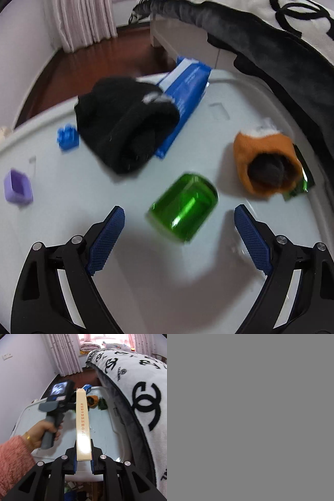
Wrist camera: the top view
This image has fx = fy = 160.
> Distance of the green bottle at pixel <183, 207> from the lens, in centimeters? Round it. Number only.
10
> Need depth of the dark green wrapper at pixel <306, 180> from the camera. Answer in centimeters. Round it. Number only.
10
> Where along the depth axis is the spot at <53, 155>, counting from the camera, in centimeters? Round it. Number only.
15
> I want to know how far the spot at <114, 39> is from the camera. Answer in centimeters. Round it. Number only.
111
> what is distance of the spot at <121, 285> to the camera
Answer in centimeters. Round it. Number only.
10
